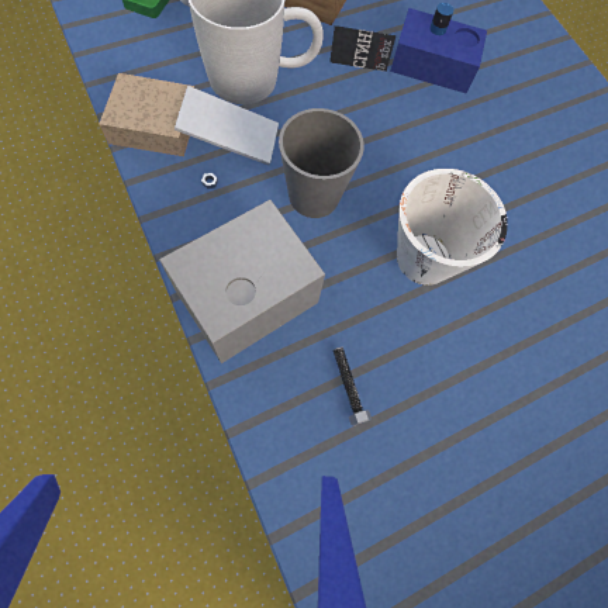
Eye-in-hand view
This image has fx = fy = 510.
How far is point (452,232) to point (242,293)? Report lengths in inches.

about 8.1 in

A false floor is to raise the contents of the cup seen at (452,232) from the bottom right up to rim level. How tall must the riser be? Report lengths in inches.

about 3.2 in

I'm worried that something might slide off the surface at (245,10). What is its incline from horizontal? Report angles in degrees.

about 86 degrees

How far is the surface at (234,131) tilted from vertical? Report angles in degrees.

about 70 degrees

